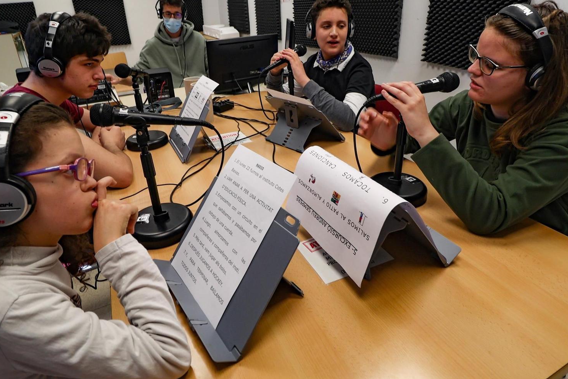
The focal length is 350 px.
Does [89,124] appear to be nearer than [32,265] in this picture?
No

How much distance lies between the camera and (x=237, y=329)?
0.66m

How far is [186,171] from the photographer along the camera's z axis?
52.6 inches

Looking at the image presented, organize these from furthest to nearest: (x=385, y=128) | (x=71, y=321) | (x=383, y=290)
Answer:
(x=385, y=128) > (x=383, y=290) > (x=71, y=321)

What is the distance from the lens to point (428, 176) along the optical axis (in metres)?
0.98

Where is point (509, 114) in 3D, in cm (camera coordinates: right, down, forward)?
(70, -23, 108)

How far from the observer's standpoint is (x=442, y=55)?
2.03 meters

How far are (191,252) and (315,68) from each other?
5.40 feet

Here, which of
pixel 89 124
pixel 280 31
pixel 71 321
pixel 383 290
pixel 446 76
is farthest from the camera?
pixel 280 31

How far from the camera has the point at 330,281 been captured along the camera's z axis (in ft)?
2.68

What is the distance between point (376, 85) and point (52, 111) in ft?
5.60

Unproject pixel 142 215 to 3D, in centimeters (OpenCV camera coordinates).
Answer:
(-41, 7, 101)

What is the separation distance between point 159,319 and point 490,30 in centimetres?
114

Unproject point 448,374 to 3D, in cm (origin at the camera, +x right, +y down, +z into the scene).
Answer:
(28, 31, 62)

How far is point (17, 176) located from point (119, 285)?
0.84 ft

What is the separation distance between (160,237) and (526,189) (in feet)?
3.13

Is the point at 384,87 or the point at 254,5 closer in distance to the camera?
the point at 384,87

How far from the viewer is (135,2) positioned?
4.06 m

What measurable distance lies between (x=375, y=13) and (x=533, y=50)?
1.66m

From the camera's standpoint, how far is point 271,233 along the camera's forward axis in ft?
2.14

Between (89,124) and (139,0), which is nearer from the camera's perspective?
(89,124)

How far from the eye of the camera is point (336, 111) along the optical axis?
165cm

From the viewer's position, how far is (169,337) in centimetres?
62
